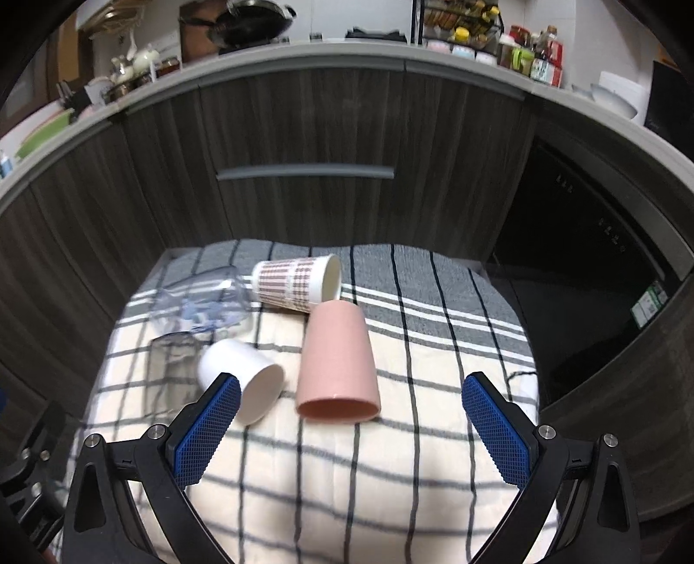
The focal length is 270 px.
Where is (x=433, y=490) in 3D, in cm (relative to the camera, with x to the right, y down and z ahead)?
(7.8, 18.2, 19.7)

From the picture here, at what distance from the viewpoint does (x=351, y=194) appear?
826mm

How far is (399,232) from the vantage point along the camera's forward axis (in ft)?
3.054

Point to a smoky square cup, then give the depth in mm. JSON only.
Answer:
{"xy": [170, 365], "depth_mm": 264}

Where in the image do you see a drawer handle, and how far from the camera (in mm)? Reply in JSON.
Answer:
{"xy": [304, 171], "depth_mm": 766}

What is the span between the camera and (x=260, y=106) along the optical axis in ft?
1.953

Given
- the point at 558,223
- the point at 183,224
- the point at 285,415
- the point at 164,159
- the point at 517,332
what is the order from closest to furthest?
the point at 285,415 → the point at 517,332 → the point at 558,223 → the point at 164,159 → the point at 183,224

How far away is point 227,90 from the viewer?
21.27 inches

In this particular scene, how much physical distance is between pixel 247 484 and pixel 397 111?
83.7 cm

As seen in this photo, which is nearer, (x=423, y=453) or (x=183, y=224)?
(x=423, y=453)

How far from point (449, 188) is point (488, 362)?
26.40 inches

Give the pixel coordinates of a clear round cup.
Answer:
(204,303)

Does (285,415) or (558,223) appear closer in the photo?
(285,415)

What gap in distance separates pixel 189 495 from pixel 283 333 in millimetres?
221

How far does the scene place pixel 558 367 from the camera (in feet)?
1.637

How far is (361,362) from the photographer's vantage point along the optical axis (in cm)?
22.2

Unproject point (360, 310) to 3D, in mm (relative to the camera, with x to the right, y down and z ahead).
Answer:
(10, 13, 275)

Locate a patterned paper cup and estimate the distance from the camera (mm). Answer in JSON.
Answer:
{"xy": [296, 282], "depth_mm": 281}

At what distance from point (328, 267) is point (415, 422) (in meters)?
0.189

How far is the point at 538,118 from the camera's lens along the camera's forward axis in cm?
49.6

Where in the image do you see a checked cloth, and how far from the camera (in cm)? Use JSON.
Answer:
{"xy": [391, 468], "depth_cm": 21.4}

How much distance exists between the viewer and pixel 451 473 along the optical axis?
0.679ft

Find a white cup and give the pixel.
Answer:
[241,374]
